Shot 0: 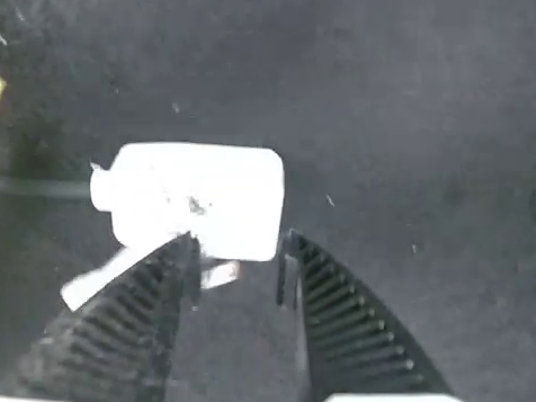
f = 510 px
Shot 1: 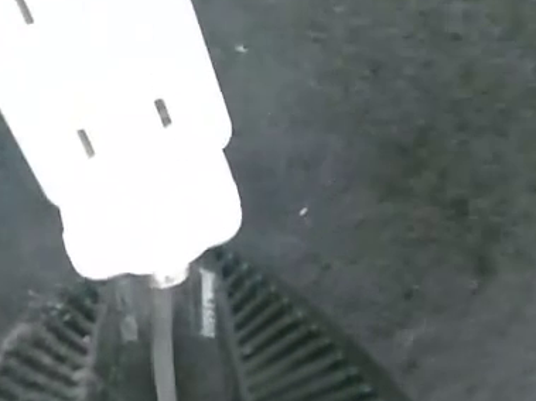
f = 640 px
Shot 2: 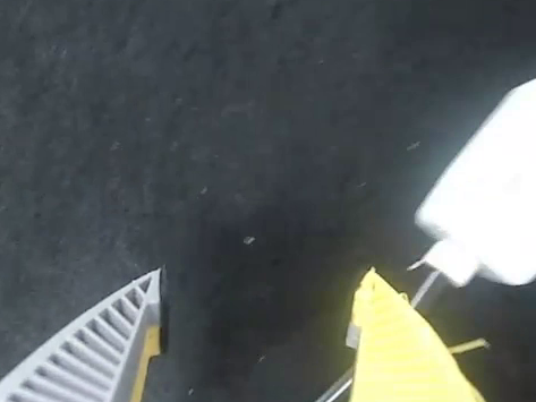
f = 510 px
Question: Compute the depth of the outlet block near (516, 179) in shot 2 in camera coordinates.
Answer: 0.132m.

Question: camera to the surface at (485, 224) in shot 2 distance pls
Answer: 0.133m.

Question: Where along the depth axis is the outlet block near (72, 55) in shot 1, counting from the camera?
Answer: 0.085m.

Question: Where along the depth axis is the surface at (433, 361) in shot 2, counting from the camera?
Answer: 0.094m.

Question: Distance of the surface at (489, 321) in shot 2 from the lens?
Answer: 0.145m.

